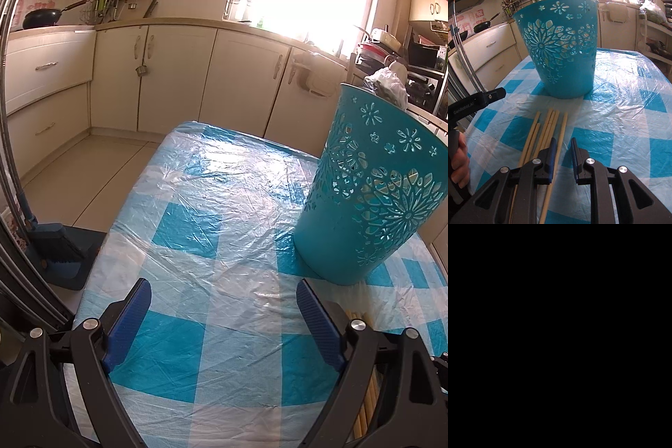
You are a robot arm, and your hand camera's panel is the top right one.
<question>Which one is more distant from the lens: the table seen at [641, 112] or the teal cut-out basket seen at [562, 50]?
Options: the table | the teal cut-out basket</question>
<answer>the table</answer>
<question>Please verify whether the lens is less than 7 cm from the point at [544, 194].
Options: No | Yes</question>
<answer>No</answer>
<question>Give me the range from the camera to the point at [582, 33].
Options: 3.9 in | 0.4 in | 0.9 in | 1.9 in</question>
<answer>3.9 in</answer>
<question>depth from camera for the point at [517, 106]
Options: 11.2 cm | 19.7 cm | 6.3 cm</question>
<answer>19.7 cm</answer>
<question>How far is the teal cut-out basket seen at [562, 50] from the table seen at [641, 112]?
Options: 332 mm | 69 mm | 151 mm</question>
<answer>151 mm</answer>
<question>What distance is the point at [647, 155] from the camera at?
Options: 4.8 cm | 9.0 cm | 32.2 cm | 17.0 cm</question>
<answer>9.0 cm</answer>
